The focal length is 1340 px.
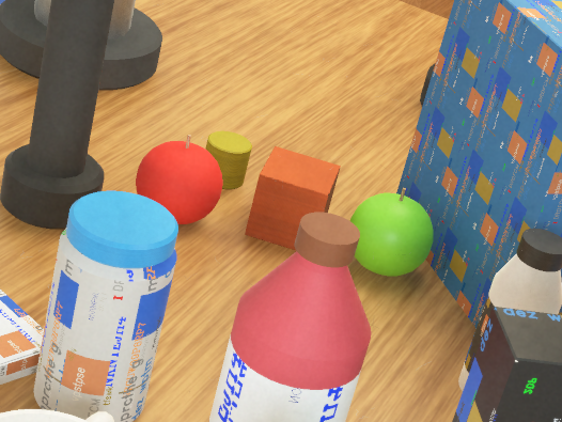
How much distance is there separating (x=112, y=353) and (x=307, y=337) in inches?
5.15

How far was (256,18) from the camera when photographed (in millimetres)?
1369

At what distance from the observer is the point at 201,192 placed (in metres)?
0.947

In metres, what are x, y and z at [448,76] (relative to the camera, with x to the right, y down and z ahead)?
(0.124, -0.100, 0.985)

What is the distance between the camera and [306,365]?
0.649 metres

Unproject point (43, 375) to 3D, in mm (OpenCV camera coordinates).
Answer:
(-132, 91, 751)

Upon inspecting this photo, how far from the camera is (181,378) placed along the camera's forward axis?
2.688 feet

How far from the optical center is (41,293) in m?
0.865

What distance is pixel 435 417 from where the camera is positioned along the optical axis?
84.2 cm

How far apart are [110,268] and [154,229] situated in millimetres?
32

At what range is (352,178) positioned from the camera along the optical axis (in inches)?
43.40

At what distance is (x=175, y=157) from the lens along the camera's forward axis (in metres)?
0.947
